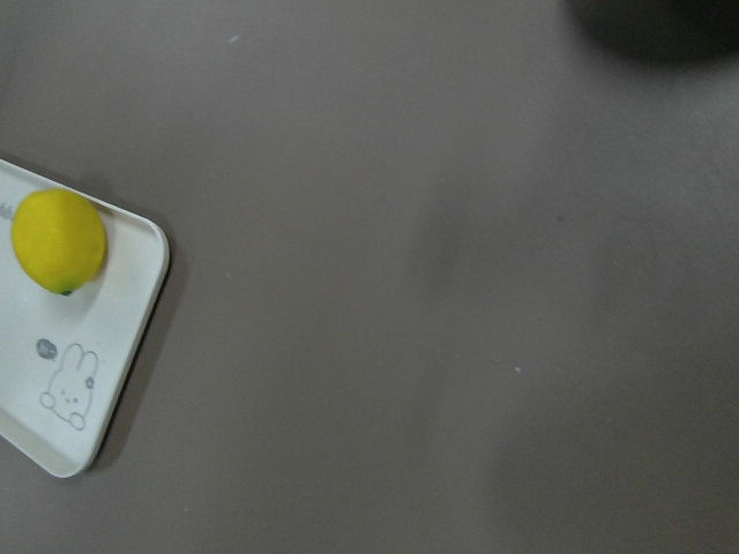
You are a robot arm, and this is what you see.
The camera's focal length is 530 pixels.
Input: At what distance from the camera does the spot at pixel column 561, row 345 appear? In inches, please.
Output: 12.1 inches.
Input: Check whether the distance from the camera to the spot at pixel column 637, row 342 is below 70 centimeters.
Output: Yes.
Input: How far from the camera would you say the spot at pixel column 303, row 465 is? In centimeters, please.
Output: 35.9 centimeters.
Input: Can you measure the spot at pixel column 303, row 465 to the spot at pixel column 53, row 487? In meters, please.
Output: 0.240 meters.
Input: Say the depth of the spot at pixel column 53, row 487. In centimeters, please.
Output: 44.4 centimeters.
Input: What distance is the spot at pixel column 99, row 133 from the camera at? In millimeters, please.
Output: 487 millimeters.
